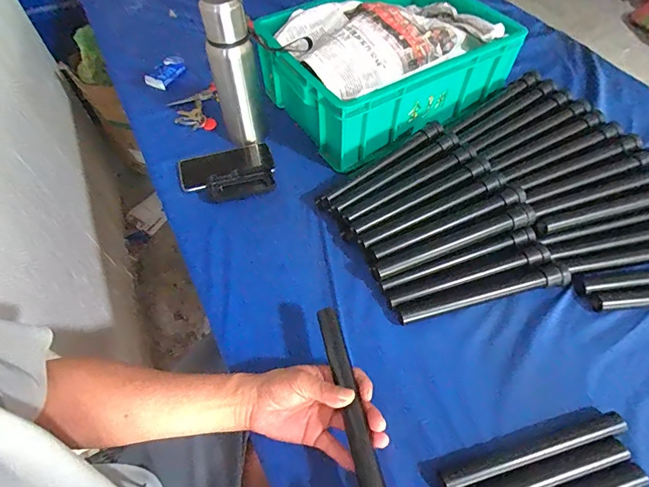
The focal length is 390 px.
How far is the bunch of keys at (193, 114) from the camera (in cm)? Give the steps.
Edges: (174, 122), (214, 84)
Physical size ≈ 11.1 cm
Apparent size = √((214 − 174)² + (122 − 84)²) = 55 px
Depth = focal length × physical size ÷ apparent size = 390 × 11.1 ÷ 55 = 78.7 cm
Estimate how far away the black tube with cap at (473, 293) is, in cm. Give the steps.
Edges: (397, 312), (568, 270)
Physical size ≈ 24.4 cm
Apparent size = √((568 − 397)² + (312 − 270)²) = 176 px
Depth = focal length × physical size ÷ apparent size = 390 × 24.4 ÷ 176 = 54.1 cm
